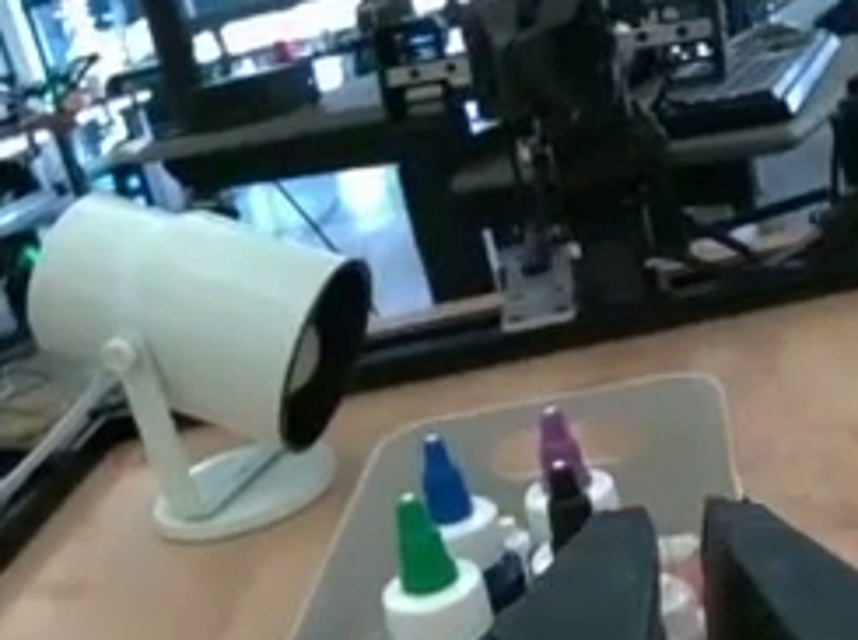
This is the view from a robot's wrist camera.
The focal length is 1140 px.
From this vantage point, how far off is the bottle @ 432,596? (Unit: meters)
Roughly 0.303 meters.

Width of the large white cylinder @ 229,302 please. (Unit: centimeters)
My estimate is 9.8 centimeters.

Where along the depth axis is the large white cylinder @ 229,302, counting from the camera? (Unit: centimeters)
The camera is 56.9 centimeters from the large white cylinder @ 229,302.

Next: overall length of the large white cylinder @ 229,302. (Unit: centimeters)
Around 17.1 centimeters, longest side.

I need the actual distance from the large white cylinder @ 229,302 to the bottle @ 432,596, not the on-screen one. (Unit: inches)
Looks like 12.2 inches.

